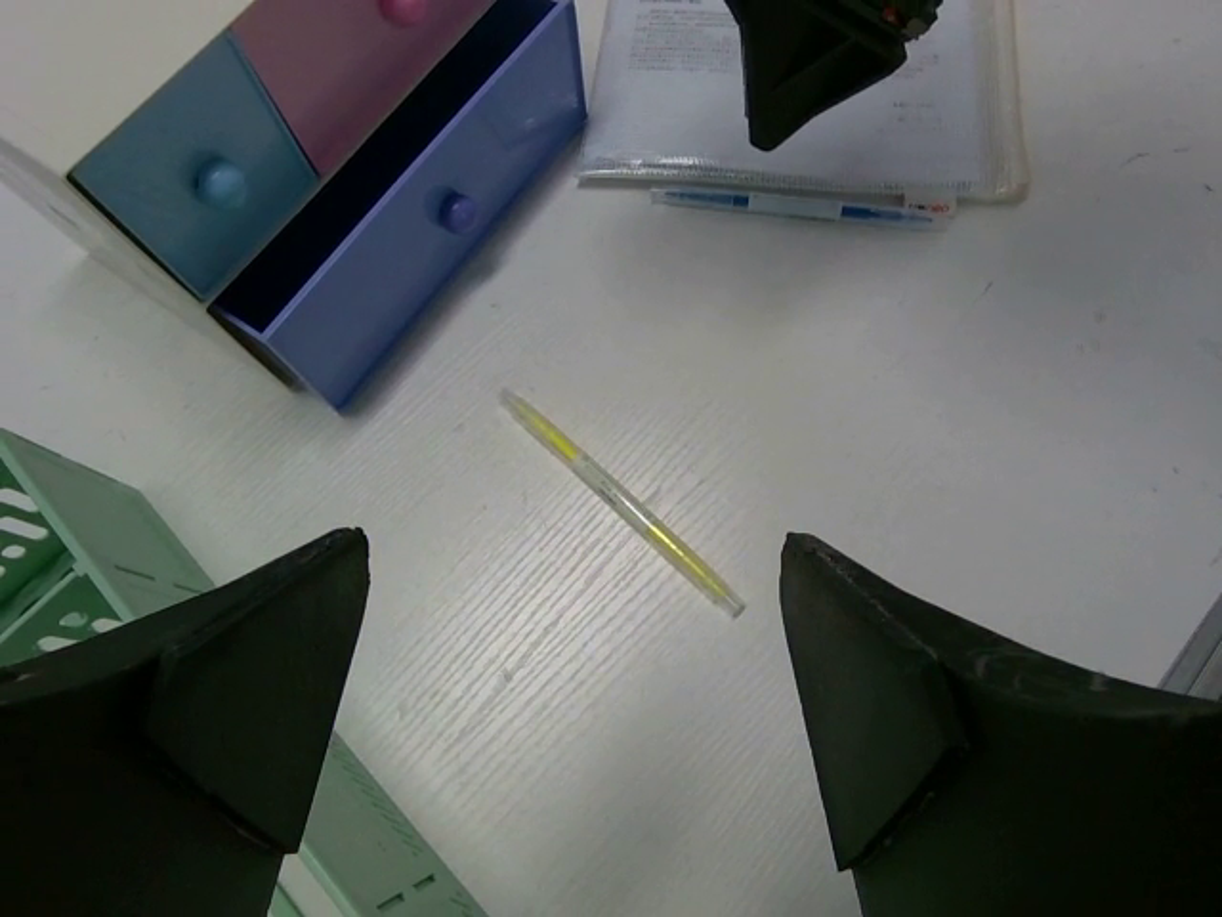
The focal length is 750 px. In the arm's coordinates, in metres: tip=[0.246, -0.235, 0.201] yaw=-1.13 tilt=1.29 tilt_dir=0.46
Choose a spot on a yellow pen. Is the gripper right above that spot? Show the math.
Yellow pen: pixel (541, 428)
Where the gripper would land: (617, 675)
Offset right in the image ≈ -0.037 m
Offset up in the image ≈ 0.116 m
Image right, in the arm's axes = (cos(yaw), sin(yaw)) = (cos(-1.13), sin(-1.13)) = (0.427, -0.904)
Image up, in the arm's axes = (-sin(yaw), cos(yaw)) = (0.904, 0.427)
Move = offset right × image right + offset up × image up = -0.037 × (0.427, -0.904) + 0.116 × (0.904, 0.427) = (0.089, 0.083) m
Goal = tip + move = (0.246, -0.235) + (0.089, 0.083) = (0.335, -0.152) m
Distance to move = √(0.089² + 0.083²) = 0.122 m
Lined up (within 0.02 m)? 0.122 ≥ 0.02, so no
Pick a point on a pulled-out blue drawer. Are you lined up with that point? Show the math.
Pulled-out blue drawer: pixel (340, 285)
Where the gripper would land: (617, 675)
Offset right in the image ≈ -0.119 m
Offset up in the image ≈ 0.159 m
Image right, in the arm's axes = (cos(yaw), sin(yaw)) = (cos(-1.13), sin(-1.13)) = (0.427, -0.904)
Image up, in the arm's axes = (-sin(yaw), cos(yaw)) = (0.904, 0.427)
Move = offset right × image right + offset up × image up = -0.119 × (0.427, -0.904) + 0.159 × (0.904, 0.427) = (0.093, 0.175) m
Goal = tip + move = (0.246, -0.235) + (0.093, 0.175) = (0.339, -0.060) m
Distance to move = √(0.093² + 0.175²) = 0.198 m
Lined up (within 0.02 m)? 0.198 ≥ 0.02, so no
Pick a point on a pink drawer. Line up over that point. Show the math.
Pink drawer: pixel (337, 62)
Where the gripper would land: (617, 675)
Offset right in the image ≈ -0.109 m
Offset up in the image ≈ 0.227 m
Image right, in the arm's axes = (cos(yaw), sin(yaw)) = (cos(-1.13), sin(-1.13)) = (0.427, -0.904)
Image up, in the arm's axes = (-sin(yaw), cos(yaw)) = (0.904, 0.427)
Move = offset right × image right + offset up × image up = -0.109 × (0.427, -0.904) + 0.227 × (0.904, 0.427) = (0.159, 0.195) m
Goal = tip + move = (0.246, -0.235) + (0.159, 0.195) = (0.405, -0.040) m
Distance to move = √(0.159² + 0.195²) = 0.252 m
Lined up to begin with (within 0.02 m)? 0.252 ≥ 0.02, so no
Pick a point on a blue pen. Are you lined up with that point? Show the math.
Blue pen: pixel (711, 199)
Where the gripper would land: (617, 675)
Offset right in the image ≈ 0.052 m
Offset up in the image ≈ 0.248 m
Image right, in the arm's axes = (cos(yaw), sin(yaw)) = (cos(-1.13), sin(-1.13)) = (0.427, -0.904)
Image up, in the arm's axes = (-sin(yaw), cos(yaw)) = (0.904, 0.427)
Move = offset right × image right + offset up × image up = 0.052 × (0.427, -0.904) + 0.248 × (0.904, 0.427) = (0.246, 0.059) m
Goal = tip + move = (0.246, -0.235) + (0.246, 0.059) = (0.492, -0.176) m
Distance to move = √(0.246² + 0.059²) = 0.253 m
Lined up (within 0.02 m)? 0.253 ≥ 0.02, so no
